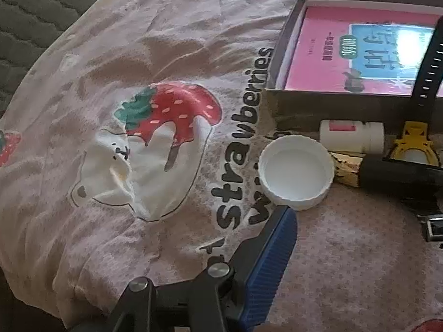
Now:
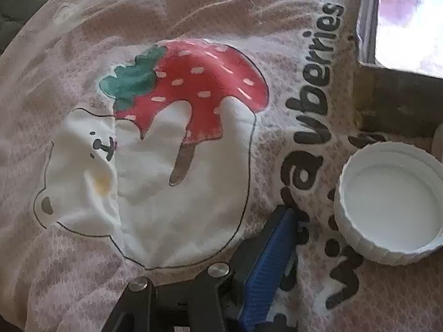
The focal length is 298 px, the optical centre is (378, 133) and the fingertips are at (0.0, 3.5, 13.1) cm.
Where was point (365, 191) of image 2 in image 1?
[278, 166]
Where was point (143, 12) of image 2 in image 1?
[135, 63]
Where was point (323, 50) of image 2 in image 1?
[257, 82]
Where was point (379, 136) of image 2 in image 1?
[287, 132]
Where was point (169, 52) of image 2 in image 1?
[159, 91]
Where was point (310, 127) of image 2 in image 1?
[244, 129]
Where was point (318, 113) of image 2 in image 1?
[251, 122]
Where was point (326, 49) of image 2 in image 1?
[259, 81]
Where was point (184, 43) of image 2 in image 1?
[168, 84]
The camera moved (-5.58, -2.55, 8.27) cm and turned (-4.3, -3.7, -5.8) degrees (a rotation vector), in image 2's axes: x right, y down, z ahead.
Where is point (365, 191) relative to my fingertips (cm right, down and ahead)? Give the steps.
Same point in image 1: (278, 166)
Lens distortion: too large to triangulate
Depth ~ 11.1 cm
Right of the camera = (x - centre x) * depth / focal length = (365 - 378) * 11.1 / 298 = -0.5 cm
Down from the camera = (y - centre y) * depth / focal length = (191 - 133) * 11.1 / 298 = 2.2 cm
Offset = (right, down, depth) - fingertips = (-0.5, 2.2, 11.1) - (0.0, 3.5, 13.1) = (-0.5, -1.3, -2.0) cm
Would the fingertips close on that exact spot? maybe
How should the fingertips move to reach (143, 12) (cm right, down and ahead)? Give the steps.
Same point in image 1: (135, 63)
Lens distortion: too large to triangulate
Depth ~ 16.8 cm
Right of the camera ~ -18.9 cm
Down from the camera ~ -9.7 cm
Offset = (right, down, depth) - fingertips = (-18.9, -9.7, 16.8) - (0.0, 3.5, 13.1) = (-18.9, -13.2, 3.7) cm
Would the fingertips close on that exact spot? no
